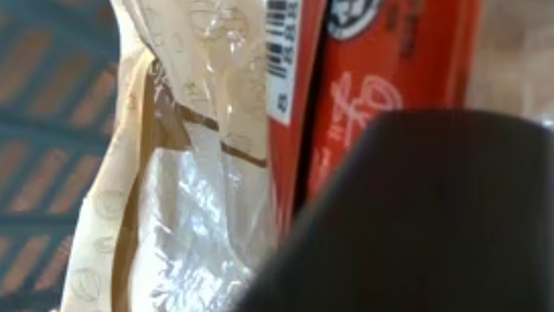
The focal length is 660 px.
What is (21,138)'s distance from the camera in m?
0.235

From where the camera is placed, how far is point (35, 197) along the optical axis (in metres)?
0.262

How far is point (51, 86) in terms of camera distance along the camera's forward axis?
22.9 centimetres

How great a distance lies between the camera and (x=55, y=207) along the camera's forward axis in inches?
10.89

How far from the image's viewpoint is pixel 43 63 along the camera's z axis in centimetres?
22.0

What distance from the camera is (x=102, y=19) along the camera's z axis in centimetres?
22.6

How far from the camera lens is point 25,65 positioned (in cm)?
21.4
